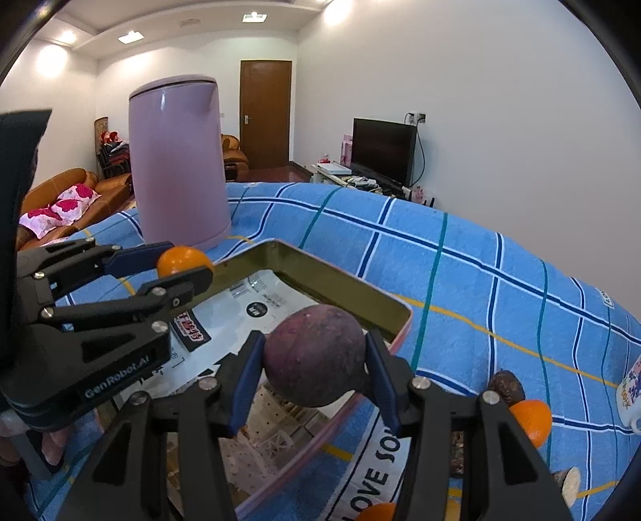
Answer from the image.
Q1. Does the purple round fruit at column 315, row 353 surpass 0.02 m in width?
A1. yes

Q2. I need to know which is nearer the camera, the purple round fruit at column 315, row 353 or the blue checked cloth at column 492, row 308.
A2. the purple round fruit

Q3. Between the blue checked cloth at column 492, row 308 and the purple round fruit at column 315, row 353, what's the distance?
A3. approximately 23.1 cm

